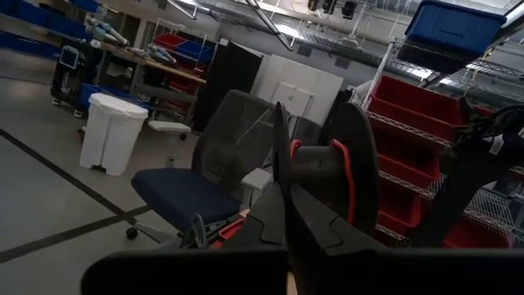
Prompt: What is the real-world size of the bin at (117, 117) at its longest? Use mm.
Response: 583 millimetres

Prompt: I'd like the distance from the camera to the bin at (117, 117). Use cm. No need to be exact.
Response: 209 centimetres

